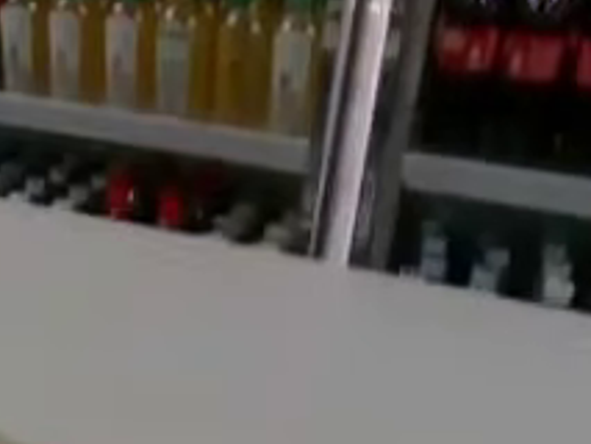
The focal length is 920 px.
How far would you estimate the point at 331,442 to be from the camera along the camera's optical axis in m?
0.423

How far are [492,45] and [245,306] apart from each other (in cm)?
62.2

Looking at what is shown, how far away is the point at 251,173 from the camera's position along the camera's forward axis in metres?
1.356

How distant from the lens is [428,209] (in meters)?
1.314

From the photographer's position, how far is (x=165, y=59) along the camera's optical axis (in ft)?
3.766

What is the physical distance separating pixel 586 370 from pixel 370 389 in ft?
0.399

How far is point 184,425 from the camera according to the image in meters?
0.419

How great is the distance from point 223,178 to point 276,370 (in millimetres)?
879

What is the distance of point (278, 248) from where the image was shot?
1.197 meters

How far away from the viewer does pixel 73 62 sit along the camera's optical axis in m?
1.176

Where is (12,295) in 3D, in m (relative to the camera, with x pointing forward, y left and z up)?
(0.517, 0.165, -0.042)

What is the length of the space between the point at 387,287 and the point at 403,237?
0.709 m

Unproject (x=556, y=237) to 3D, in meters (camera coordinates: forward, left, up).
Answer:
(1.266, -0.329, -0.025)

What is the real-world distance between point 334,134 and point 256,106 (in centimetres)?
17.4

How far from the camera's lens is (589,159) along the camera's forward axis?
3.565 feet

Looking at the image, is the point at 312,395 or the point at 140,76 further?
the point at 140,76

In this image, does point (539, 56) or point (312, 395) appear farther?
point (539, 56)

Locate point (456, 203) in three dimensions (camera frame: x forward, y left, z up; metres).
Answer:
(1.305, -0.210, 0.019)

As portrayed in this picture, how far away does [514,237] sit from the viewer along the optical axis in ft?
4.231

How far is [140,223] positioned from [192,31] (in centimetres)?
25.9
